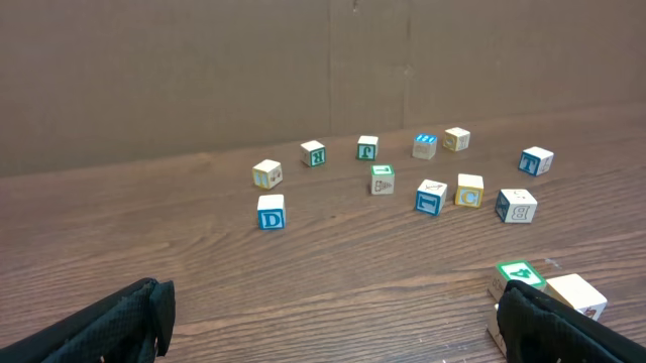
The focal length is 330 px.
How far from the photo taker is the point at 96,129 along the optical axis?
563 millimetres

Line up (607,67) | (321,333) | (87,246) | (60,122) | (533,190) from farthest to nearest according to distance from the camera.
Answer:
(607,67) → (60,122) → (533,190) → (87,246) → (321,333)

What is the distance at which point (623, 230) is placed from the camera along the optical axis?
1.199 ft

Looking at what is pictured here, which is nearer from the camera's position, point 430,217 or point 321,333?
point 321,333

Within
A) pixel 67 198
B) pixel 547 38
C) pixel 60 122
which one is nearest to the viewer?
pixel 67 198

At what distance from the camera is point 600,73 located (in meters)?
0.70

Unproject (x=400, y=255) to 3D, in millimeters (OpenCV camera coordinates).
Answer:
(80, 77, 347)

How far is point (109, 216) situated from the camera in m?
0.43

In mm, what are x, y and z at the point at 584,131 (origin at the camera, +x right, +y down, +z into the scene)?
(493, -96, 614)

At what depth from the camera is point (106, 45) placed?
1.664 ft

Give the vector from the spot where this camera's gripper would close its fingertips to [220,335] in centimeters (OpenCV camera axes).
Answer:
(-8.6, 9.4, 17.7)

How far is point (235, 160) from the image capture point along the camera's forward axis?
566 millimetres

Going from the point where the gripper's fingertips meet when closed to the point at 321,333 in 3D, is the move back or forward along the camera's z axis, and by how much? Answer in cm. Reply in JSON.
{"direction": "forward", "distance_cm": 17.5}

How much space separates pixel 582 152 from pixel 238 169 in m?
0.57

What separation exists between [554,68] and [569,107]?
114 millimetres

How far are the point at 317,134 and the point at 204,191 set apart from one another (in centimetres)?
25.2

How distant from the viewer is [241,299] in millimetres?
304

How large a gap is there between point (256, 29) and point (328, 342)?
479 millimetres

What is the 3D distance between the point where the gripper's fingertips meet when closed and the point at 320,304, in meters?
0.21

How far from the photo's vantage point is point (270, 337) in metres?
0.27

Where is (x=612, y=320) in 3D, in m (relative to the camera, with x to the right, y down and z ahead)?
(0.240, 0.115, 0.270)

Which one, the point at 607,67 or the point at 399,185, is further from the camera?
the point at 607,67

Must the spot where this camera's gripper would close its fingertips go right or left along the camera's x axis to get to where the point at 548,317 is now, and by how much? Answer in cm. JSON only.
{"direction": "right", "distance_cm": 5.1}

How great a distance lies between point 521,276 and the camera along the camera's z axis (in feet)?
0.90

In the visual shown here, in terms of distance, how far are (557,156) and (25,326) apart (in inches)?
27.85

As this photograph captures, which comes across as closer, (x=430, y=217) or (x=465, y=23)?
(x=430, y=217)

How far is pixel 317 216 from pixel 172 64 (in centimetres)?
36.0
